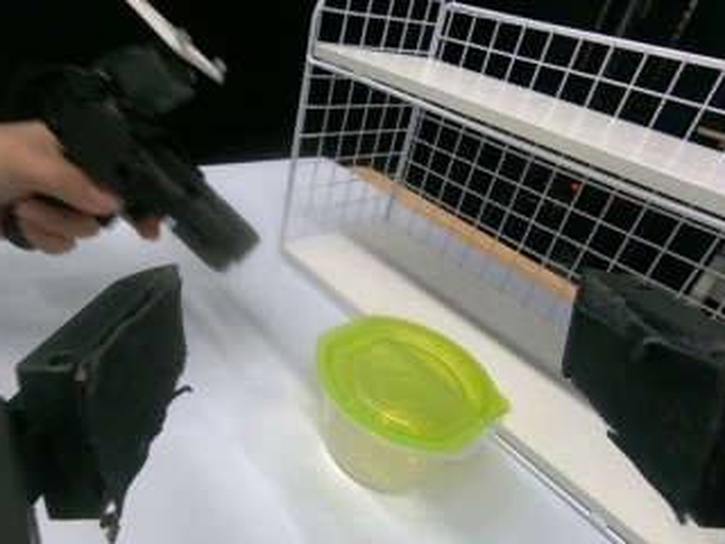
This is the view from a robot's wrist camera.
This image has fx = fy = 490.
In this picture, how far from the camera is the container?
~28.2 cm

